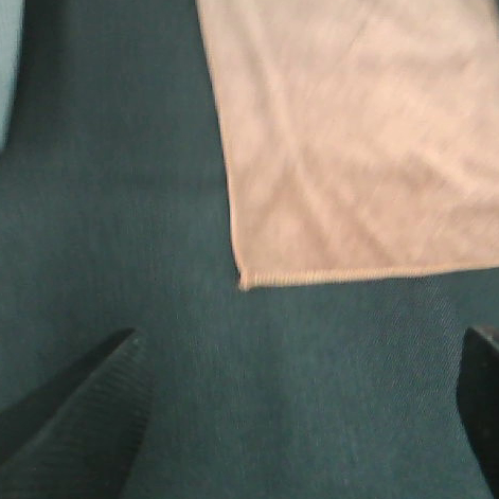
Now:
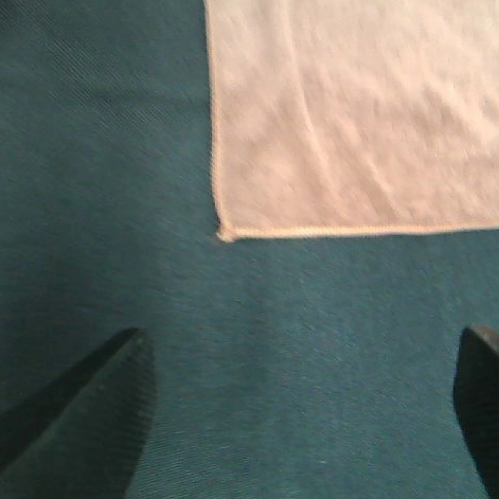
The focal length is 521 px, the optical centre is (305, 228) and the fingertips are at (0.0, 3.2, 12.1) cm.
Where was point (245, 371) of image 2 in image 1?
[268, 399]
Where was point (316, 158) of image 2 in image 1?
[317, 217]
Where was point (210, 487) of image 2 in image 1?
out of view
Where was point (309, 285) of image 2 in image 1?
[322, 323]
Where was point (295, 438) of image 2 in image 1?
[319, 459]
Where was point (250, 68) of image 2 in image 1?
[257, 149]
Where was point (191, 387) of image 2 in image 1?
[222, 414]
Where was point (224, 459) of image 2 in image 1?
[254, 477]
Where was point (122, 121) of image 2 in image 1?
[154, 198]
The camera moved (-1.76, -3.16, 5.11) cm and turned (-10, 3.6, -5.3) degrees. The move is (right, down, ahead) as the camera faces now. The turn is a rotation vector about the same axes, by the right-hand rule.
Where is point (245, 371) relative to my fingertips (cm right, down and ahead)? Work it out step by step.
Match in image 1: (268, 399)
Lens distortion: small
Without the rotation = (268, 399) rotated by (10, -3.6, 5.3) degrees = (226, 298)
Shift in y = 298 - 371 = -73 px
Pixels from centre = 298 - 228 = 70 px
Depth = (focal length * move down - pixels from centre * move ahead) / shift = (521 * (-3.16) - 70 * 5.11) / (-73) = (-1646.36 - 357.7) / (-73) = -2004.06 / (-73) = 27.5 cm
Right of the camera = (x - centre x) * depth / focal length = (245 - 305) * 27.5 / 521 = -3.2 cm
Down from the camera = (y - centre y) * depth / focal length = (371 - 228) * 27.5 / 521 = 7.5 cm
From the fingertips = (right, down, depth) - fingertips = (-3.2, 7.5, 27.5) - (0.0, 3.2, 12.1) = (-3.2, 4.3, 15.4) cm
Between the fingers? no
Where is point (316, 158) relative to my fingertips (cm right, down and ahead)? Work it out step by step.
Match in image 1: (317, 217)
Lens distortion: small
Without the rotation = (317, 217) rotated by (10, -3.6, 5.3) degrees = (289, 124)
Shift in y = 124 - 158 = -34 px
Pixels from centre = 124 - 228 = -104 px
Depth = (focal length * move down - pixels from centre * move ahead) / shift = (521 * (-3.16) - (-104) * 5.11) / (-34) = (-1646.36 - (-531.44)) / (-34) = -1114.92 / (-34) = 32.8 cm
Right of the camera = (x - centre x) * depth / focal length = (316 - 305) * 32.8 / 521 = 0.7 cm
Down from the camera = (y - centre y) * depth / focal length = (158 - 228) * 32.8 / 521 = -4.4 cm
From the fingertips = (right, down, depth) - fingertips = (0.7, -4.4, 32.8) - (0.0, 3.2, 12.1) = (0.7, -7.6, 20.7) cm
Between the fingers? no
